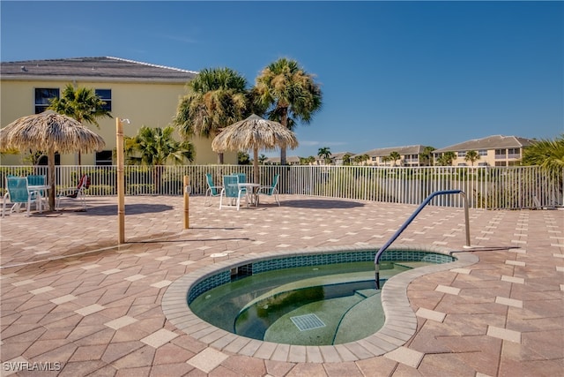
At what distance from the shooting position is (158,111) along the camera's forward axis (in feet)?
64.4

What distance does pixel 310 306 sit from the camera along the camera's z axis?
370 centimetres

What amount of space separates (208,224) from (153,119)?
1406 centimetres

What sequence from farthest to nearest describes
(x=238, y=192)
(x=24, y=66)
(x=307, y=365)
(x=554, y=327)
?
(x=24, y=66) → (x=238, y=192) → (x=554, y=327) → (x=307, y=365)

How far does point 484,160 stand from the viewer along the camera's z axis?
61.2 metres

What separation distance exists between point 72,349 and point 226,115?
16077 millimetres

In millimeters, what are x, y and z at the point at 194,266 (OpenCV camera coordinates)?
(-1167, 1032, 4375)

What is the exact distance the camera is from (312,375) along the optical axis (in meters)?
1.98

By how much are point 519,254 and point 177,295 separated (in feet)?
16.3

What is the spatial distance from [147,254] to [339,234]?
3.60m

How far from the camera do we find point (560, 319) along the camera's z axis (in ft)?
9.16

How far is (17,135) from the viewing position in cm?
914

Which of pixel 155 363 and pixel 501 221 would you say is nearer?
pixel 155 363

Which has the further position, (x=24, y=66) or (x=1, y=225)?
(x=24, y=66)

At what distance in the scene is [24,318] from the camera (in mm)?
2803

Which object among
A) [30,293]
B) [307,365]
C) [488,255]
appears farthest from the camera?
[488,255]

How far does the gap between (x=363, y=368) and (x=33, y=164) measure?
2035cm

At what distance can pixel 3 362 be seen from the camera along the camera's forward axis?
83.0 inches

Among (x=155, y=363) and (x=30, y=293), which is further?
(x=30, y=293)

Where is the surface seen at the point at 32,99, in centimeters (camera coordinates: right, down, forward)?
(-1432, -510, 1884)

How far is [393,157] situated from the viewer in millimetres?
73000

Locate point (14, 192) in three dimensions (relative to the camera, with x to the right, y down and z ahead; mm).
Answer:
(-7232, 119, 8891)

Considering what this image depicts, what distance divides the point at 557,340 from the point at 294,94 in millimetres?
16490
